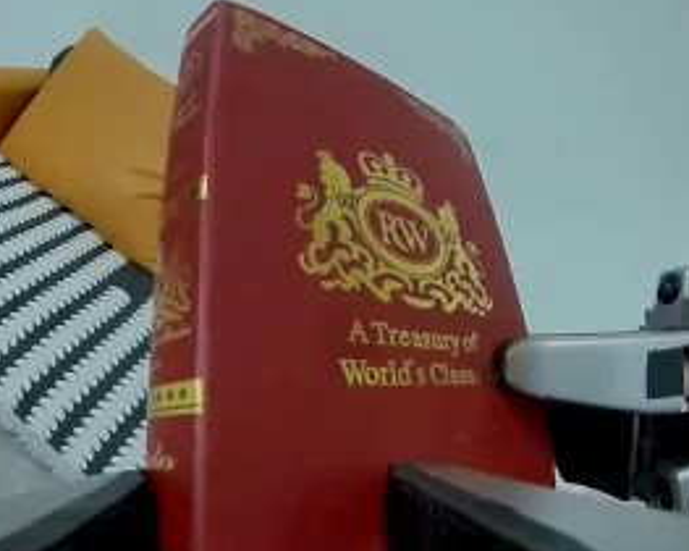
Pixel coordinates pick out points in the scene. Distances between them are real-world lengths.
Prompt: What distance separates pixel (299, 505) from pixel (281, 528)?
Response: Around 0.7 cm, point to point.

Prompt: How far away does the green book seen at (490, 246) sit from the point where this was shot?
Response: I can't answer that: there isn't a green book in the photo.

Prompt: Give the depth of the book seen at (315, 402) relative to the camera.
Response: Around 9.4 cm.

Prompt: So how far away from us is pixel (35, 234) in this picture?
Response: 56.2 cm or so.

